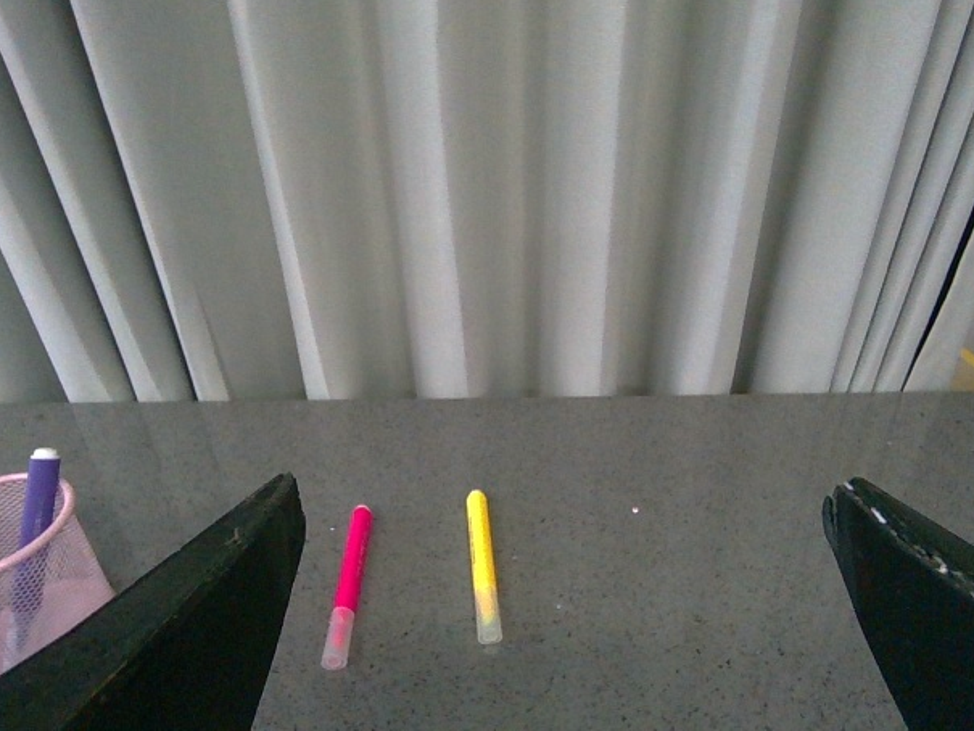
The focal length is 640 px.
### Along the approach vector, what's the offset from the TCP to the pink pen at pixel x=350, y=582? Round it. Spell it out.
twenty-two centimetres

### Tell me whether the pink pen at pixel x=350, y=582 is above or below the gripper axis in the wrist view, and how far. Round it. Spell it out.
twenty-nine centimetres down

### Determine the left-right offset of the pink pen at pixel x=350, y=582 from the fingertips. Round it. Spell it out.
eleven centimetres to the left

